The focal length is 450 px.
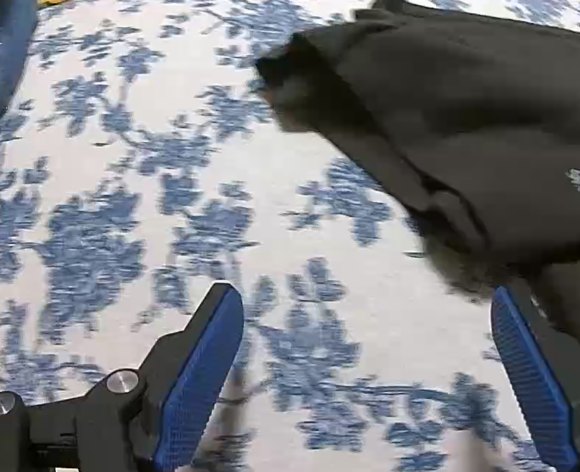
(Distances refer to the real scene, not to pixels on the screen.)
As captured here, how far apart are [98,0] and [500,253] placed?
345mm

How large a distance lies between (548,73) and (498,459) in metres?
0.189

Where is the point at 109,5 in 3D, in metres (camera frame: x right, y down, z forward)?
(-0.149, -0.172, 0.305)

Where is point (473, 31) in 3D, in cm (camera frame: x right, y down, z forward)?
(10.9, -12.4, 24.1)

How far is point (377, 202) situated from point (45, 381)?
0.482 feet

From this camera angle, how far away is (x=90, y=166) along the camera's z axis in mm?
201

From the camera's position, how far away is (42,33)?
28.6 cm

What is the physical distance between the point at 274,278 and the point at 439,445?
0.080 meters

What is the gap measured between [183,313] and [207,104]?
0.115 metres

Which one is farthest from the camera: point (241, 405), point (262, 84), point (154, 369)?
point (262, 84)

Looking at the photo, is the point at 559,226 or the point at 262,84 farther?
the point at 262,84

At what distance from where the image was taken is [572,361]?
76mm

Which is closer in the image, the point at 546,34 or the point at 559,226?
the point at 559,226

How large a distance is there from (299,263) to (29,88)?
20.9 cm

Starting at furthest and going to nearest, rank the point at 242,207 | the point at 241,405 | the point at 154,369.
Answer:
the point at 242,207 → the point at 241,405 → the point at 154,369

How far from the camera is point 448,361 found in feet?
0.466

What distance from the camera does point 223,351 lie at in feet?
0.351

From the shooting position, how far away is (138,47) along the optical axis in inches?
10.38

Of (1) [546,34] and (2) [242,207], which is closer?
(2) [242,207]

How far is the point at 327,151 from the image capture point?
202 millimetres

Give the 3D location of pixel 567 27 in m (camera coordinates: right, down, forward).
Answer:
(0.218, -0.164, 0.286)

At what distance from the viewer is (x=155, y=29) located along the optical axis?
277mm

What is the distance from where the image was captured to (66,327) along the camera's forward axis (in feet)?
0.502
